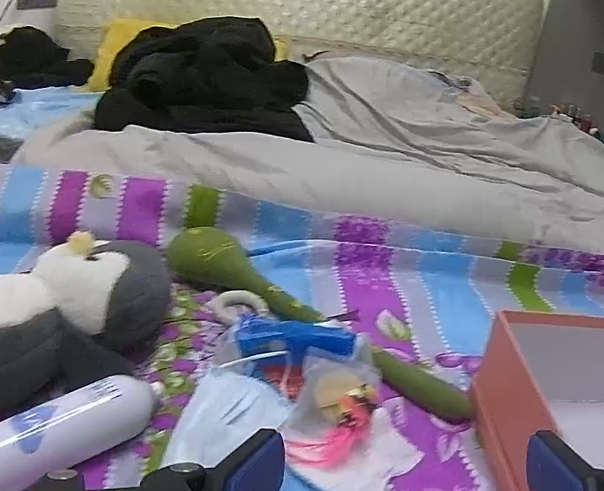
straight-line distance the spot at pixel (x=415, y=399) to the orange box seen at (x=513, y=381)	127 mm
the spot at pixel (x=322, y=328)–the spot at pixel (x=357, y=123) distance	710 mm
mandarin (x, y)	Mandarin not found
camera-to-spot at pixel (x=564, y=364) distance	544 mm
viewer distance to the blue face mask	464 mm
farther from camera (the spot at pixel (x=219, y=229) vs the white bottle)	The spot at pixel (x=219, y=229)
